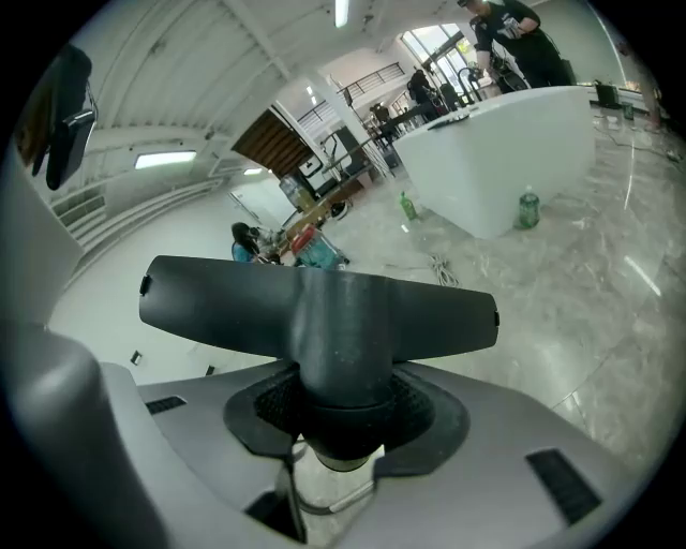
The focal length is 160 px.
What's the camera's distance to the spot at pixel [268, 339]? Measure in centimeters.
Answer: 9.3 cm.
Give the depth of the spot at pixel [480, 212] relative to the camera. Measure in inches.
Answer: 22.6 in.
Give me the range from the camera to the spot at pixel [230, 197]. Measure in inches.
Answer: 143.3 in.
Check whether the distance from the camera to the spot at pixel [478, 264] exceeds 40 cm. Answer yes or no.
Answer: Yes.
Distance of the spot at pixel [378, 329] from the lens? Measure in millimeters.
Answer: 91 mm.
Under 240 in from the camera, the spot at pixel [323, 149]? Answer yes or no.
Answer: Yes.
